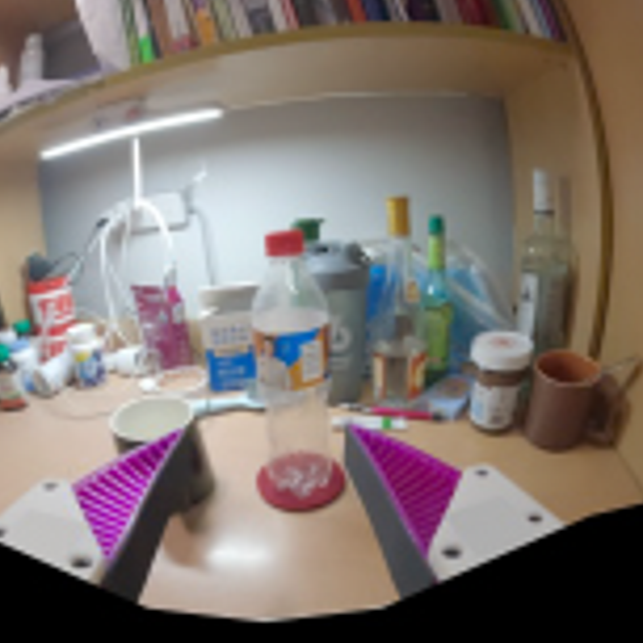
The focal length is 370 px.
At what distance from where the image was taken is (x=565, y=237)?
429 mm

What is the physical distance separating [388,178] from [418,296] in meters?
0.36

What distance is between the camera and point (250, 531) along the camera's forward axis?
30.5 cm

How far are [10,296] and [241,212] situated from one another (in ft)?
1.79

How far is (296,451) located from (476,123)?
73.1 centimetres

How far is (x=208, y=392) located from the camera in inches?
22.07

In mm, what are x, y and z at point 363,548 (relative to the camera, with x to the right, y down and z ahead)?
(45, 205, 283)

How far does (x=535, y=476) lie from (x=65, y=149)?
780 millimetres

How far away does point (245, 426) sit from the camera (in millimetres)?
478

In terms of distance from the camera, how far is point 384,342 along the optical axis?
1.576 feet

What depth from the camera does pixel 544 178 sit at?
398 millimetres

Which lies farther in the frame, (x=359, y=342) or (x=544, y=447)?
(x=359, y=342)

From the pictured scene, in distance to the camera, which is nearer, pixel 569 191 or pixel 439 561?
pixel 439 561

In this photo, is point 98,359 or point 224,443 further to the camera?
point 98,359

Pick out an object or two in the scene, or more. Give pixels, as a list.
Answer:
- water bottle [292, 334]

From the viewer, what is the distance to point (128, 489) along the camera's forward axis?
3.69 inches

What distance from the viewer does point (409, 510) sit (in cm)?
9.3

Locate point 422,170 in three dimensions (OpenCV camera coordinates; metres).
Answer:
(0.219, -0.306, 0.698)
